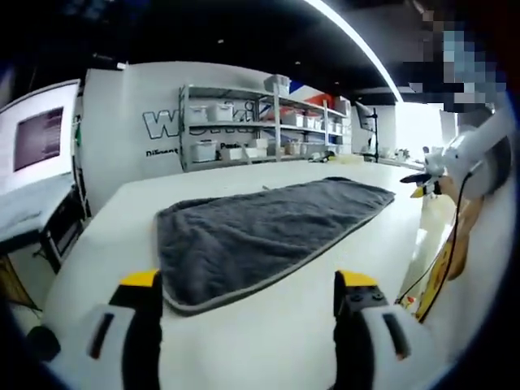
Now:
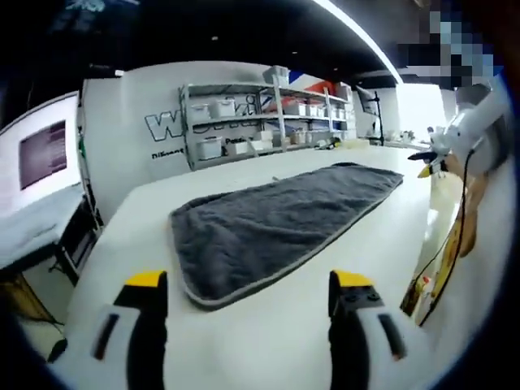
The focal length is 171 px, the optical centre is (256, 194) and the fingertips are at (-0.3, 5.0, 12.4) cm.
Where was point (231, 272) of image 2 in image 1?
[210, 279]
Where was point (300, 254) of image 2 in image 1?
[282, 267]
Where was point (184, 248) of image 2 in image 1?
[165, 250]
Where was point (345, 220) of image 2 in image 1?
[332, 236]
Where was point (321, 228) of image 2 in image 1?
[307, 243]
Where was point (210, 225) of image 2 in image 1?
[195, 229]
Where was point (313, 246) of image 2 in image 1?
[296, 260]
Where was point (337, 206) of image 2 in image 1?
[326, 221]
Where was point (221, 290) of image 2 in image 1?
[198, 297]
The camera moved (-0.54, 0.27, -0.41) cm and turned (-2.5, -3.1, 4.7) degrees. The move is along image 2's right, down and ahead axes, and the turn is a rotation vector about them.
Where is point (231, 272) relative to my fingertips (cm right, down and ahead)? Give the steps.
Match in image 1: (210, 279)
Lens distortion: too large to triangulate
Estimated depth ≈ 19.4 cm
Right of the camera ≈ -3.0 cm
Down from the camera ≈ 9.7 cm
From the fingertips = (right, down, depth) − fingertips = (-3.0, 9.7, 19.4) − (-0.3, 5.0, 12.4) = (-2.7, 4.7, 7.0) cm
Between the fingers? no
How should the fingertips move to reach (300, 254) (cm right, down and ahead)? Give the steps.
Match in image 1: (282, 267)
Lens distortion: small
Without the rotation = (282, 267) rotated by (2.5, 3.1, -4.7) degrees = (297, 256)
Shift in x = 297 − 300 = -3 px, too small to triangulate
Estimated depth ≈ 21.3 cm
Right of the camera ≈ 5.9 cm
Down from the camera ≈ 8.1 cm
From the fingertips = (right, down, depth) − fingertips = (5.9, 8.1, 21.3) − (-0.3, 5.0, 12.4) = (6.2, 3.1, 8.9) cm
Between the fingers? no
